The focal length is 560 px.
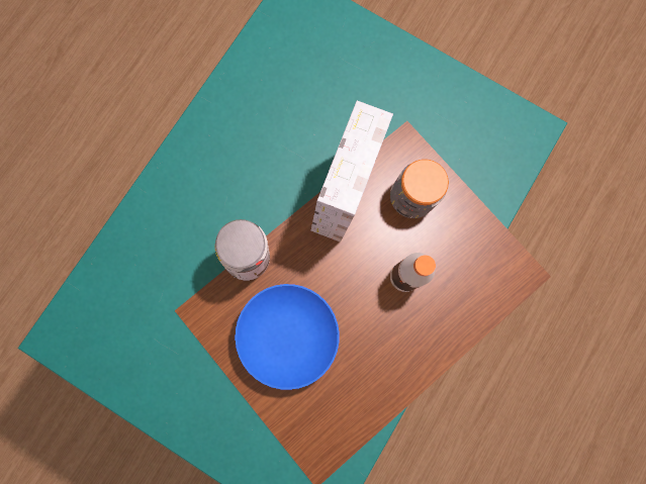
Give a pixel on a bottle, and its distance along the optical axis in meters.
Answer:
[412, 272], 0.855 meters

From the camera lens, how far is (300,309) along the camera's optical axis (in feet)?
3.113

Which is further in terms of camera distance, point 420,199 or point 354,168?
point 420,199

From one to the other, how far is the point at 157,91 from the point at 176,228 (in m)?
0.868

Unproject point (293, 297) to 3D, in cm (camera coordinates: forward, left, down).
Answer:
(94.1, 4.9, 9.4)

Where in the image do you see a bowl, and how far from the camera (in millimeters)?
(287, 336), 943 millimeters

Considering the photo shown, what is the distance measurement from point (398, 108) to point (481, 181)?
199 mm

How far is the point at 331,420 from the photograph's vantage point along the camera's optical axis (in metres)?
0.927

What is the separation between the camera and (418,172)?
0.909m

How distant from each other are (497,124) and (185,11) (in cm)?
113.7

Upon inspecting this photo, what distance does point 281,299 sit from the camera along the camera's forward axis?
0.942 m

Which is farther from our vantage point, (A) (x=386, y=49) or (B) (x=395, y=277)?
(A) (x=386, y=49)

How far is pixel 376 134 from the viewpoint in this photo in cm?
79.8

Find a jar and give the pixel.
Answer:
(243,250)

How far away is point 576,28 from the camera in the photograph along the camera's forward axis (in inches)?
70.92

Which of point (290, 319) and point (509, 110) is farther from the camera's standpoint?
point (509, 110)

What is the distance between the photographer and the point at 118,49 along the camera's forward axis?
1.696 metres

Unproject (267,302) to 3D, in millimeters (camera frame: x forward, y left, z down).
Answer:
(936, 93, 102)

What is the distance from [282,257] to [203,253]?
0.137 metres

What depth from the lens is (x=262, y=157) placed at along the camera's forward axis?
100.2cm
